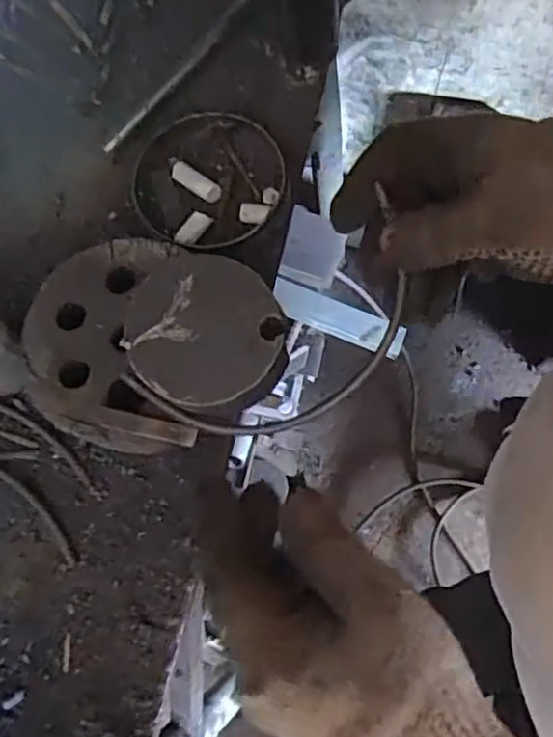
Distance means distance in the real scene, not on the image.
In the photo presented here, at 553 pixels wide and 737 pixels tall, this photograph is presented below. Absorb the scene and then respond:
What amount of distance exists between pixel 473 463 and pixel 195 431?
39.87 inches

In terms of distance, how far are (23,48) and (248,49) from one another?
132 millimetres

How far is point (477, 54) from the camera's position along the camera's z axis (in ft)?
2.728

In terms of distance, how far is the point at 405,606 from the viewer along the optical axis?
0.269m

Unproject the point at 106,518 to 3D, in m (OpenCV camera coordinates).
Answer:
(-0.089, 0.080, 0.372)

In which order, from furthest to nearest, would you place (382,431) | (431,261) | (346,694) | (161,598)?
(382,431)
(161,598)
(431,261)
(346,694)

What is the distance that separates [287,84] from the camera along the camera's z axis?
1.412 feet

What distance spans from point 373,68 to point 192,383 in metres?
0.751

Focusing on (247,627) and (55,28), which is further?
(55,28)

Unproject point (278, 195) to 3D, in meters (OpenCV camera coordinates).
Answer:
(0.002, -0.105, 0.406)

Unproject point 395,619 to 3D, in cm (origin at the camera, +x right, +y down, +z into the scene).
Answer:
(4.8, 9.9, 26.4)

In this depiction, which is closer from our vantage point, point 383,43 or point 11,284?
point 11,284

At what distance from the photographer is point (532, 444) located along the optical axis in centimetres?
31.6

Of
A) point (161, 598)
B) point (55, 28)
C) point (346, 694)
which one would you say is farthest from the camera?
point (55, 28)

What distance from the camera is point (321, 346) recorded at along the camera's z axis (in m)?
1.144

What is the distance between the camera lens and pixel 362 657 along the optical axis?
0.844 ft

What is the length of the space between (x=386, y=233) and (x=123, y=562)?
8.62 inches

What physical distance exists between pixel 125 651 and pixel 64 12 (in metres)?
0.351

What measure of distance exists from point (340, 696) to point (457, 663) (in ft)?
0.164

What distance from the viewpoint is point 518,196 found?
0.271 meters

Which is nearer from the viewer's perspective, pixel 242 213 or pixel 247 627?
pixel 247 627

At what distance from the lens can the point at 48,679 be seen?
35.1 centimetres

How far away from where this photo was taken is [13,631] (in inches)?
14.34
